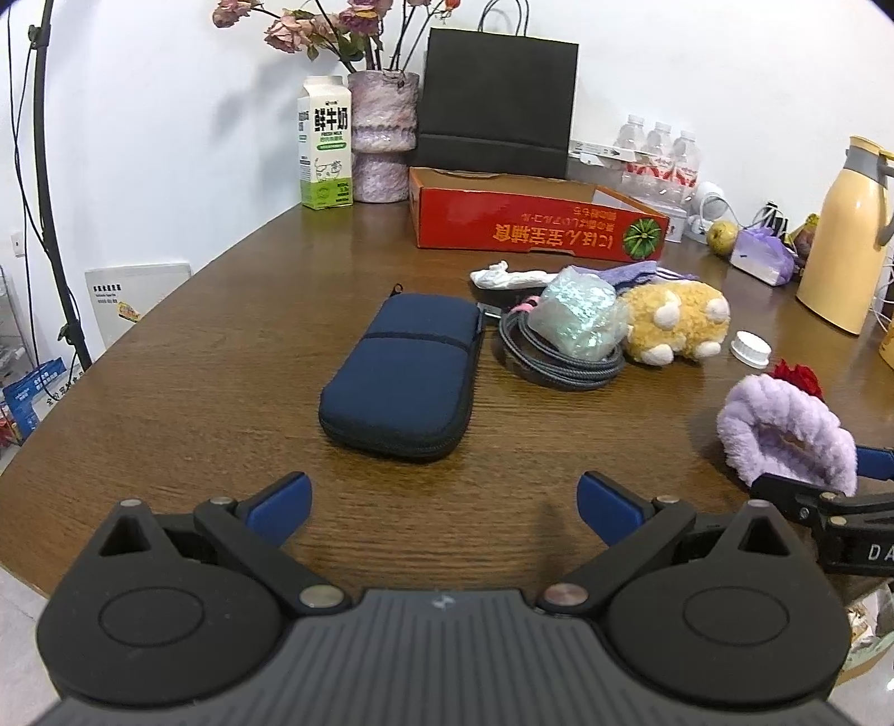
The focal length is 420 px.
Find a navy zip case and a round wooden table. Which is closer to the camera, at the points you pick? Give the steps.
Navy zip case: at (404, 377), depth ≈ 20.4 cm
Round wooden table: at (185, 358), depth ≈ 25.4 cm
Depths: 20.4 < 25.4
Answer: navy zip case
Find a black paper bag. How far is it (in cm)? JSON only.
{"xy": [498, 106], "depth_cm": 58.3}
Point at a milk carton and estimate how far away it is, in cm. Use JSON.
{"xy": [327, 151], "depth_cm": 58.9}
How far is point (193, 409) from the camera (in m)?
0.210
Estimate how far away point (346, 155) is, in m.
0.611
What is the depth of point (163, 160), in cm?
71.1
